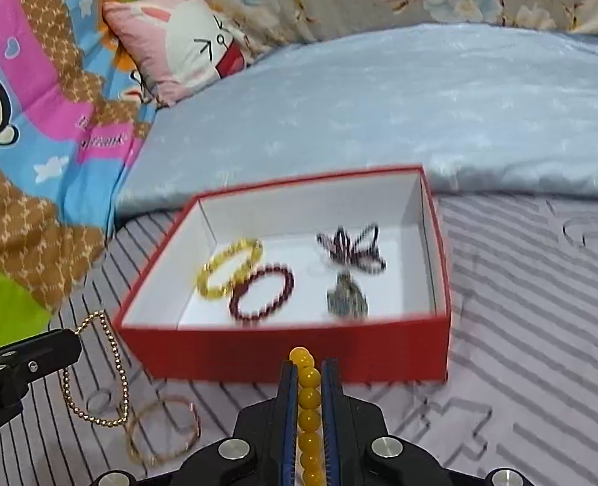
Does the camera see the spot at pixel (368, 199) from a shorter distance than the spot at pixel (51, 293)? Yes.
how much behind the spot at pixel (360, 267) is the spot at pixel (558, 54)
Reply in plain English. The spot at pixel (558, 54) sits deeper in the scene than the spot at pixel (360, 267), by 15.2 in.
Which is nearer to the camera, would you say: the spot at pixel (71, 202) or the spot at pixel (270, 263)? Reply in plain English. Comparing the spot at pixel (71, 202) with the spot at pixel (270, 263), the nearer to the camera is the spot at pixel (270, 263).
How far into the scene is the spot at pixel (95, 369), counting from the camera? Reply in plain English. The spot at pixel (95, 369) has a depth from the camera of 12.2 in.
Find the real distance, not the image one, between the spot at pixel (71, 202) and the spot at pixel (51, 293). Reply in plain English. The actual distance between the spot at pixel (71, 202) and the spot at pixel (51, 293) is close to 5.6 in.
dist the spot at pixel (95, 369) to the spot at pixel (360, 267)? Reply in plain English. The actual distance between the spot at pixel (95, 369) and the spot at pixel (360, 267) is close to 10.2 in.
